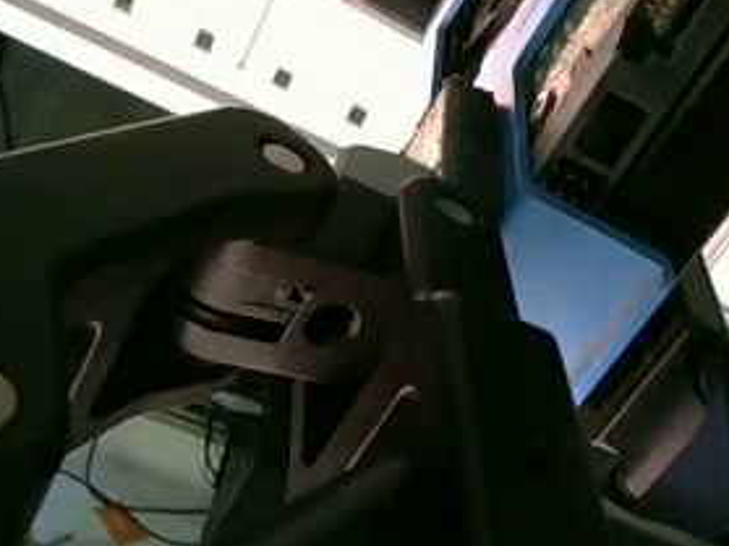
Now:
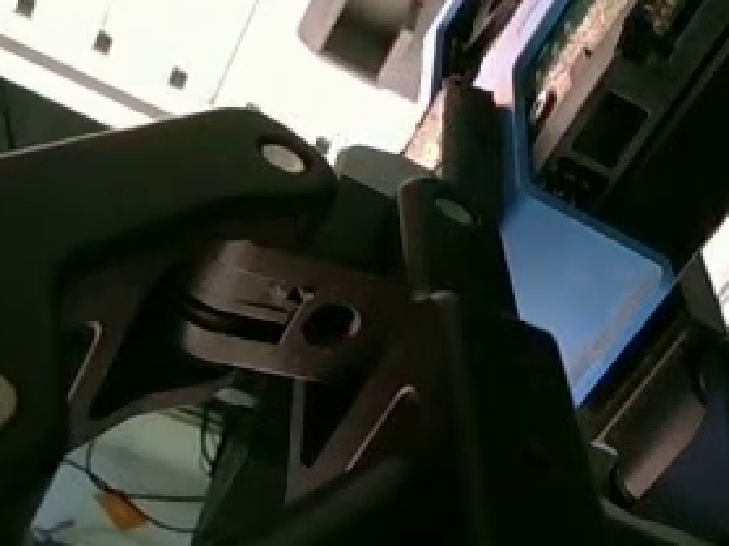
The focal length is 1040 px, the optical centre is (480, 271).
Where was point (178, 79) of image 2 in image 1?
[205, 41]
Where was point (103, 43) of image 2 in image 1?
[124, 0]
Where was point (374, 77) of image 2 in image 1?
[422, 31]
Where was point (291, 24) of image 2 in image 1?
out of view
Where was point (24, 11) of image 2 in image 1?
out of view
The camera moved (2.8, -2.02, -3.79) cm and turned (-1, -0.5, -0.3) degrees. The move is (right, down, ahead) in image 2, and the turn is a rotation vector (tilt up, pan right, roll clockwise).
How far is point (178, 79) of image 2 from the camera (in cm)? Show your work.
Match in image 1: (205, 41)
Lens distortion: small
Without the rotation = (205, 41) rotated by (1, 0.5, 0.3) degrees = (215, 21)
Disparity in y = 21 - 79 = -58 px
Pixels from centre = 21 - 271 = -250 px
Depth = (focal length * move down - pixels from centre * move ahead) / disparity = (1040 * (-2.02) - (-250) * (-3.79)) / (-58) = (-2100.8 - 947.5) / (-58) = -3048.3 / (-58) = 52.6 cm
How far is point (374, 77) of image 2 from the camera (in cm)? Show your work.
Match in image 1: (422, 31)
Lens distortion: small
Without the rotation = (422, 31) rotated by (1, 0.5, 0.3) degrees = (432, 12)
Disparity in y = 12 - 77 = -65 px
Pixels from centre = 12 - 271 = -259 px
Depth = (focal length * move down - pixels from centre * move ahead) / disparity = (1040 * (-2.02) - (-259) * (-3.79)) / (-65) = (-2100.8 - 981.61) / (-65) = -3082.41 / (-65) = 47.4 cm
